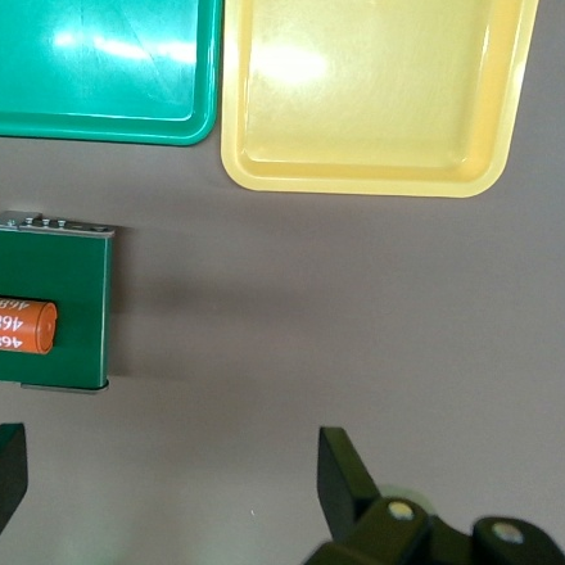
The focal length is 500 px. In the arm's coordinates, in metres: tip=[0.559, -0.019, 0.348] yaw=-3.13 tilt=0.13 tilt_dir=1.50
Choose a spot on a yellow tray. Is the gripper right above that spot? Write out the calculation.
Yellow tray: pixel (376, 60)
Spot straight below the gripper: (199, 233)
Error right in the image ≈ 0.166 m
Error up in the image ≈ 0.162 m
Image right, in the arm's axes = (cos(yaw), sin(yaw)) = (cos(-3.13), sin(-3.13)) = (-1.000, -0.012)
Image up, in the arm's axes = (-sin(yaw), cos(yaw)) = (0.012, -1.000)
Move = error right × image right + error up × image up = 0.166 × (-1.000, -0.012) + 0.162 × (0.012, -1.000) = (-0.164, -0.164) m
Goal = tip + move = (0.559, -0.019) + (-0.164, -0.164) = (0.395, -0.183) m
Distance to move = √((-0.164)² + (-0.164)²) = 0.232 m
Lined up (within 0.02 m)? 0.232 ≥ 0.02, so no
